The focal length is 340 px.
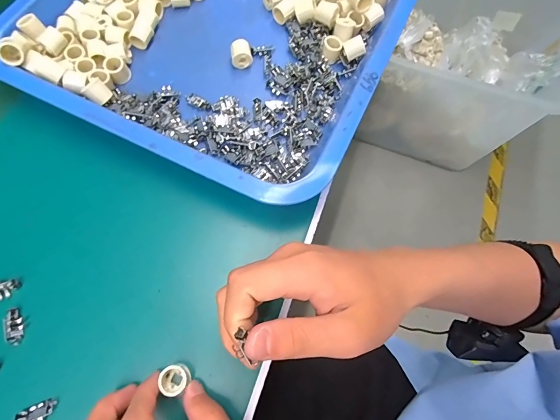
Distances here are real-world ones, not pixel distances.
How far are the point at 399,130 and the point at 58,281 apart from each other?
41.41 inches

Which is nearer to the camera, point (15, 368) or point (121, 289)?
point (15, 368)

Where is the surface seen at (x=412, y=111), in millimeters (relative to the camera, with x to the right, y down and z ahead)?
(388, -290, 1015)

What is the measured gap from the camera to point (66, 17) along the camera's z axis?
1.088 ft

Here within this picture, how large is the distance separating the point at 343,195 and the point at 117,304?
945mm

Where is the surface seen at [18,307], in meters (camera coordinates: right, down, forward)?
(-0.199, 0.074, 0.250)

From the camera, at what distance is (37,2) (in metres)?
0.32

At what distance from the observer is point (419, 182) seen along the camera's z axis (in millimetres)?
1168

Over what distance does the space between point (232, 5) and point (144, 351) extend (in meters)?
0.36

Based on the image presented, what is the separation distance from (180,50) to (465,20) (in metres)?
1.18

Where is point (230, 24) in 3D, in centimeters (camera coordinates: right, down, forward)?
(-5.3, -19.9, 36.0)

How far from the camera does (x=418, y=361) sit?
0.45 meters

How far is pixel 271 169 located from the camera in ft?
0.98

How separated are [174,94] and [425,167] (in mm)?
1042

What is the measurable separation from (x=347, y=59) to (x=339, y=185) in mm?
826

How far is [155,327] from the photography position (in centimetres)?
29.3

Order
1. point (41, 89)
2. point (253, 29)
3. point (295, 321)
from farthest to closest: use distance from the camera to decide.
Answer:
point (253, 29), point (41, 89), point (295, 321)

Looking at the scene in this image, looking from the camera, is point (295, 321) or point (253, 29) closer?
point (295, 321)

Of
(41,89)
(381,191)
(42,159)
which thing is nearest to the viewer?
(41,89)

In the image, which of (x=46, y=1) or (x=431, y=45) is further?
(x=431, y=45)

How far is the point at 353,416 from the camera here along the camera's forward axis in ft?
1.27

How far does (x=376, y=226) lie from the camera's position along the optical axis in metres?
1.15

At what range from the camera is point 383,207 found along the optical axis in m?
1.16
